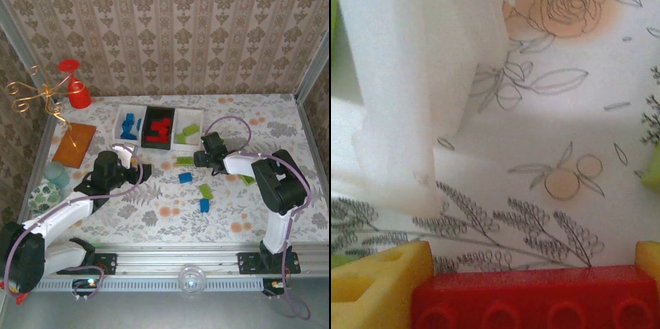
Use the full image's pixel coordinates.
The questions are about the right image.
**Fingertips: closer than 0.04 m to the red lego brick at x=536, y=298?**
Yes

